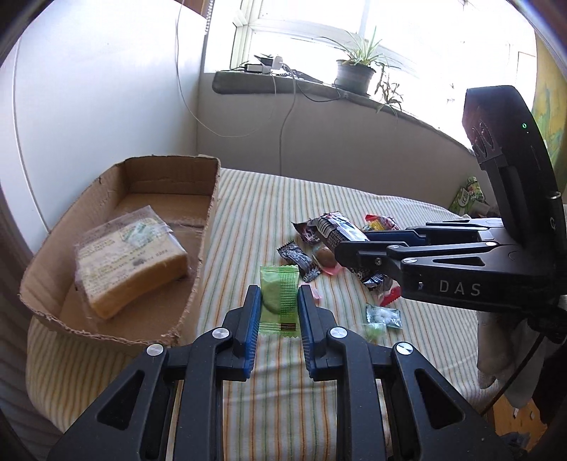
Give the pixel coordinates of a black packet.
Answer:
[299,259]

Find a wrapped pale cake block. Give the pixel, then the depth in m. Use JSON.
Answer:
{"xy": [131, 255], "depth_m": 0.160}

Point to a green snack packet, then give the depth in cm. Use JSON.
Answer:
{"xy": [279, 298], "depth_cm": 12.2}

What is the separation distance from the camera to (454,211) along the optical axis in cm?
81.0

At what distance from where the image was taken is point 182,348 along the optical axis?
7.0 centimetres

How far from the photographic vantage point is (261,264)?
23.4 centimetres

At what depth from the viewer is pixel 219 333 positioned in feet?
0.26

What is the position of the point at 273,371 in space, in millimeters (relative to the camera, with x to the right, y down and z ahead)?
(-4, 107, 147)

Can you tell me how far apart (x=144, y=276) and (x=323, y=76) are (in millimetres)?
1471

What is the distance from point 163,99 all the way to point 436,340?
2.131 ft

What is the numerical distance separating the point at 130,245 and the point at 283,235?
18.0cm

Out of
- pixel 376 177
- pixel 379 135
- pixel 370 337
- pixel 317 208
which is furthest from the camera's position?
pixel 376 177

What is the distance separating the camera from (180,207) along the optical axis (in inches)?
11.03

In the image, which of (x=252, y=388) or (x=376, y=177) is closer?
(x=252, y=388)

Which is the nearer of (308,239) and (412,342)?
(412,342)

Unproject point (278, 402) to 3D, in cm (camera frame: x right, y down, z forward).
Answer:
(-0.1, 12.5, 12.8)

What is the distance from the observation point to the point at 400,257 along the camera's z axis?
101 millimetres

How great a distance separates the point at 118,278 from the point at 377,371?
0.19 meters

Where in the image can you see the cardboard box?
[198,241]

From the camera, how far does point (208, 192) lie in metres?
0.31

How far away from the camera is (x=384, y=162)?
71.1 centimetres
